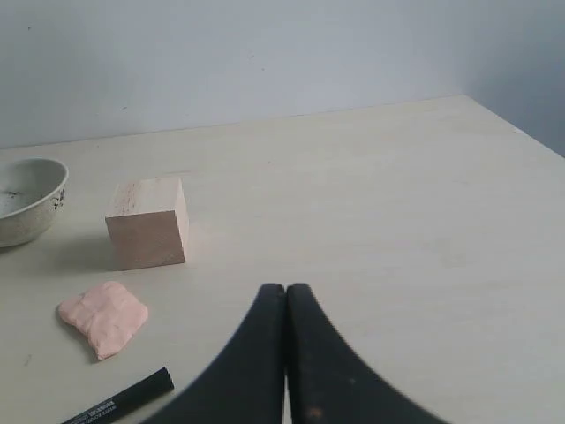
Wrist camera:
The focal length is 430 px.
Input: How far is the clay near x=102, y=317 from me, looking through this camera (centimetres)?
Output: 34.9
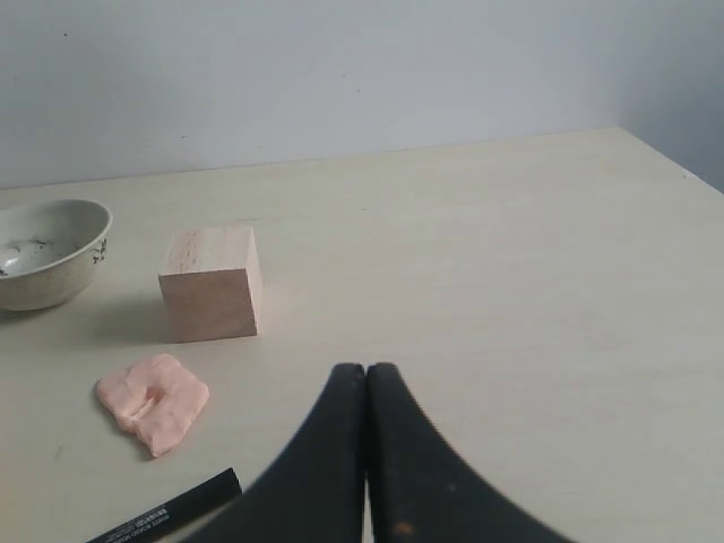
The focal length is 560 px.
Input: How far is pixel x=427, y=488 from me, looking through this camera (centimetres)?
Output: 7.3
